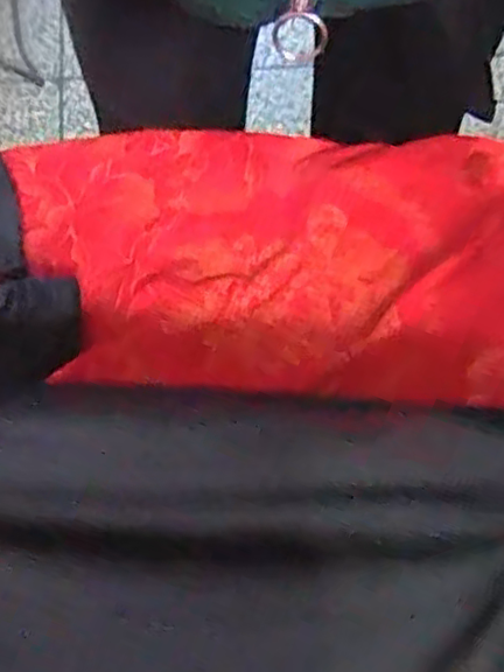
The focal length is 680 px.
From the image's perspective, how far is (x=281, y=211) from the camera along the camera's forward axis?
0.630 metres

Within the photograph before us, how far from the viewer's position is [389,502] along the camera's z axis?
408 mm

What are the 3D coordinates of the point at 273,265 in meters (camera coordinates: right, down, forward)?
(0.015, -0.051, 0.597)

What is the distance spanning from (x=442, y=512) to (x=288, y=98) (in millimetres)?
1332

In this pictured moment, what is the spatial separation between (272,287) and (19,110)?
119.1 centimetres

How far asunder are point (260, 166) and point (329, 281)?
13.1 cm

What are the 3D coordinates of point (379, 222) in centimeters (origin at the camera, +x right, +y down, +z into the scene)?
(10.5, -8.6, 62.6)

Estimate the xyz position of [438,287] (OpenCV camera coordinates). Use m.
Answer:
(0.146, -0.031, 0.584)

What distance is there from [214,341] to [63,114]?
1.185 meters

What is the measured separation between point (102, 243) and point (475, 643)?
42.1 cm

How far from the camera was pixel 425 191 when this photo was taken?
64.3 centimetres

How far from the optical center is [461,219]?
0.627m

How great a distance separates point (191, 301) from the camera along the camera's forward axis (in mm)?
564

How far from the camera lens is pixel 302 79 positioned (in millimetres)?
1610

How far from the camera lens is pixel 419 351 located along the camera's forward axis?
556mm

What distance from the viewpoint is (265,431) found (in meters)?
0.429

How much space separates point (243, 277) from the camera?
58.3 centimetres
